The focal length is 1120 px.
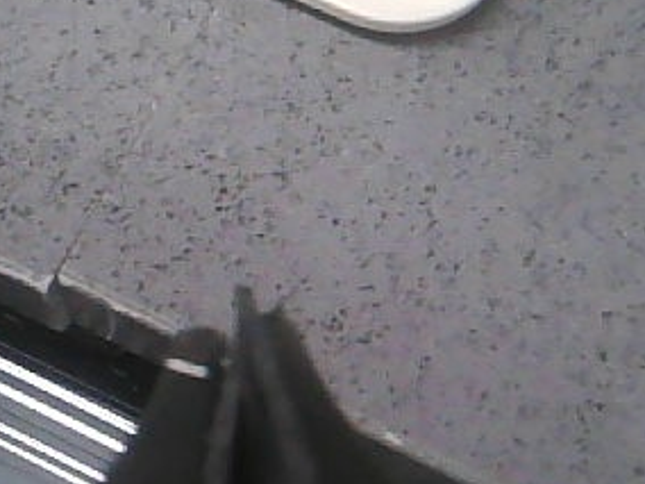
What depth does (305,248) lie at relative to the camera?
30.4cm

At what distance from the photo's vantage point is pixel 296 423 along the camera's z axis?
9.3cm

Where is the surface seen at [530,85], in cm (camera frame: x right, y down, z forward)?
(6.0, -4.6, 32.8)

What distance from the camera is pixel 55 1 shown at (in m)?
0.326

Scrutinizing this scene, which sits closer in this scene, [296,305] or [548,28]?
[296,305]

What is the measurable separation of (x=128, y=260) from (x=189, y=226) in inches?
0.75

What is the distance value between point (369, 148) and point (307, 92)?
0.025m

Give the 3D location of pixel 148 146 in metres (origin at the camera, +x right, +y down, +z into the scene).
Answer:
(-0.049, -0.026, 0.311)

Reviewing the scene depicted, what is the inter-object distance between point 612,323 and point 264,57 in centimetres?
11.9

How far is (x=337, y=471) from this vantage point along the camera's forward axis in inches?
3.42

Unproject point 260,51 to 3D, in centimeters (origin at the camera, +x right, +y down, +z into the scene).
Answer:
(-1.8, -5.6, 32.6)

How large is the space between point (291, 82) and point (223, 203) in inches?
1.69

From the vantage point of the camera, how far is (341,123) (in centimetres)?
31.9

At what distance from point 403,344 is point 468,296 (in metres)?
0.022

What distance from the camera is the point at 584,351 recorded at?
301 mm

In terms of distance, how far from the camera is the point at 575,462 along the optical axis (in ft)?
0.954

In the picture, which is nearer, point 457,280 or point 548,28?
point 457,280

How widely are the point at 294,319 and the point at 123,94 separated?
3.22 inches

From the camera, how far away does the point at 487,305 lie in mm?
303

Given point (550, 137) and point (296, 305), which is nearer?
point (296, 305)

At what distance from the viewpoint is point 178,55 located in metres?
0.323
